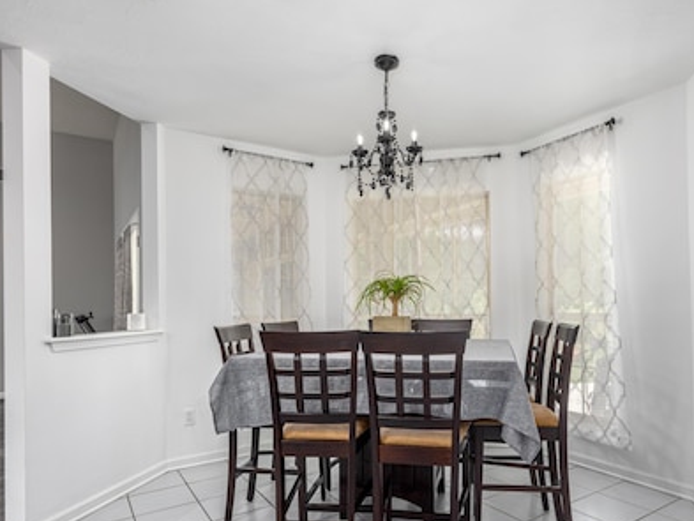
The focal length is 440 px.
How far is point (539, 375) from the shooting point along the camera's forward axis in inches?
98.8

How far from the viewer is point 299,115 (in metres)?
3.39

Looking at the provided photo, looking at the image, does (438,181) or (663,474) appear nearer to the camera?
(663,474)

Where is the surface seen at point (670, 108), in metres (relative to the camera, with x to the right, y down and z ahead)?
(2.04, -0.94, 2.67)

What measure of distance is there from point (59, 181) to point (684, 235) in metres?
6.43

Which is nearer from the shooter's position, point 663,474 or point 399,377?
point 399,377

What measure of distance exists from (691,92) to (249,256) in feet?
10.8

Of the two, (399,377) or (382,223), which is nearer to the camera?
(399,377)

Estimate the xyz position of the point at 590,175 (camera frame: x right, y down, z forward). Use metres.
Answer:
(1.77, -0.60, 3.09)

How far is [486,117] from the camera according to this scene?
3283mm

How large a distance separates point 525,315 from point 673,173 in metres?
1.46

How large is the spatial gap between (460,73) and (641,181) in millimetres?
1392

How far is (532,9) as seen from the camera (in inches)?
81.9

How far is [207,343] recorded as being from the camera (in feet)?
11.9

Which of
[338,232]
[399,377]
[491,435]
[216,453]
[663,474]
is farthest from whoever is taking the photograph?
[338,232]

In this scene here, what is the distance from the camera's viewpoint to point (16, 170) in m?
2.55

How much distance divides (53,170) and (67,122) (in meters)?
0.65

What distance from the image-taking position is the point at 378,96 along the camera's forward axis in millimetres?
3060

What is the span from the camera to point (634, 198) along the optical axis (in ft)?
9.22

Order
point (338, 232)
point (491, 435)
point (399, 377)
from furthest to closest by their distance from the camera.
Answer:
1. point (338, 232)
2. point (491, 435)
3. point (399, 377)

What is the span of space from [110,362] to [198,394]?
2.58 feet

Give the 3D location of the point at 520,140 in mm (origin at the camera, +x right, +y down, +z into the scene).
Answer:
(1469, -990, 3684)

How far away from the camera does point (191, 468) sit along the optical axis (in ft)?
11.0
